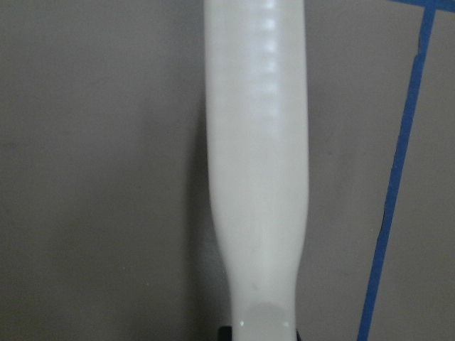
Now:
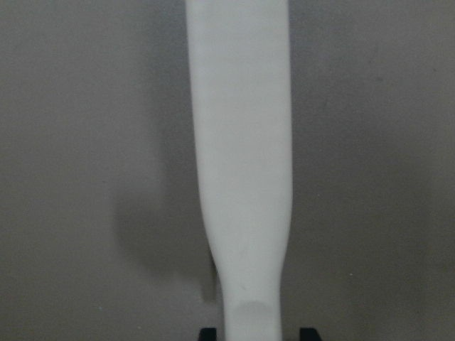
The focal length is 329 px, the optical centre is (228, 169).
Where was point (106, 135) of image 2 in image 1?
[151, 156]
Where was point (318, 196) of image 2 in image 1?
hidden
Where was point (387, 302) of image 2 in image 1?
[306, 291]
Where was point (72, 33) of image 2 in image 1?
[140, 82]
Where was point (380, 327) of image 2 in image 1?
[299, 304]
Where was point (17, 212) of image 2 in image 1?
[81, 194]
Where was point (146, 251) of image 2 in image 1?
[163, 235]
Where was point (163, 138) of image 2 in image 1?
[189, 166]
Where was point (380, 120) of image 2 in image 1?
[327, 181]
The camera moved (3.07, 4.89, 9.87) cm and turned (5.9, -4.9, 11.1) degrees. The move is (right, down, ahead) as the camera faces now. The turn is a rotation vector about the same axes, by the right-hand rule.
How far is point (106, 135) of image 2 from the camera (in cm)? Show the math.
Match in image 1: (151, 156)
Lens distortion: small
Corrected for the turn = (151, 156) rotated by (-5.9, 4.9, -11.1) degrees = (182, 202)
Shift in x = 182 - 106 = 76 px
Pixels from centre = 182 - 228 = -46 px
Depth = (focal length × move right - pixels from centre × move ahead) / shift = (329 × 3.07 - (-46) × 9.87) / 76 = (1010.03 - (-454.02)) / 76 = 1464.05 / 76 = 19.3 cm
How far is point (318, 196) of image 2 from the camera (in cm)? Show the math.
Match in image 1: hidden, so can't triangulate
Estimated depth ≈ 18.9 cm
